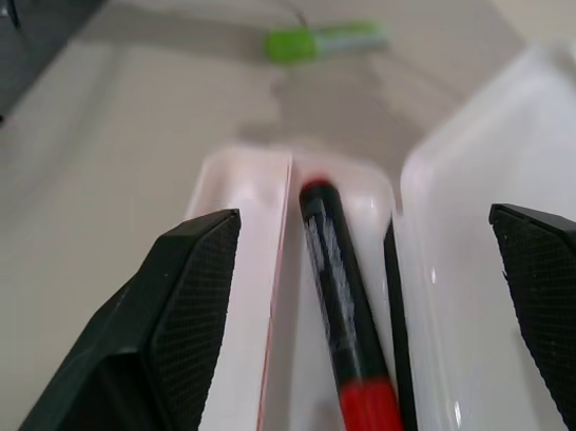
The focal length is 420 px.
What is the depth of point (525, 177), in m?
0.151
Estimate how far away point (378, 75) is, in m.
0.332
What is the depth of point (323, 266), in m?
0.177
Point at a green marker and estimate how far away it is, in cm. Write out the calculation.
Position in the image: (289, 45)
Edges: (324, 27), (327, 55)
Span in pixels = √((327 − 324)² + (55 − 27)²) = 28 px
Real span ≈ 2.1 cm
Distance = focal length × real span ÷ span in pixels = 420 × 2.1 ÷ 28 = 31.5 cm
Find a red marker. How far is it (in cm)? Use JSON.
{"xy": [369, 405], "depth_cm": 13.9}
